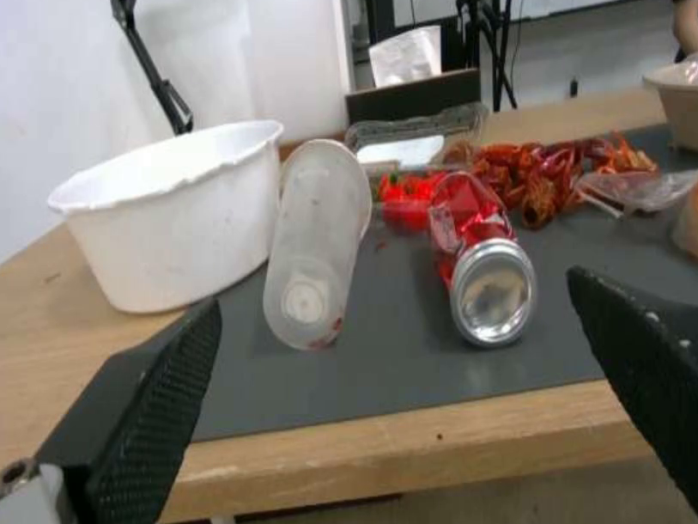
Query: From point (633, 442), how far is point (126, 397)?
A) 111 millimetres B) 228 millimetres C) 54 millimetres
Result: B
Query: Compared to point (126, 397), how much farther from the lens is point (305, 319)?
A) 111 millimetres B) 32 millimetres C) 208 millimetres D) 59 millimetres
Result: C
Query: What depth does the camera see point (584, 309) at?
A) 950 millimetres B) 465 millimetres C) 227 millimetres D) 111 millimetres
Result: D
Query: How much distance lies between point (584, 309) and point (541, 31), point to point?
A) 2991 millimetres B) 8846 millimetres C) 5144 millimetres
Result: A
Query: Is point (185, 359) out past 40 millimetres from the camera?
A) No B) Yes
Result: B
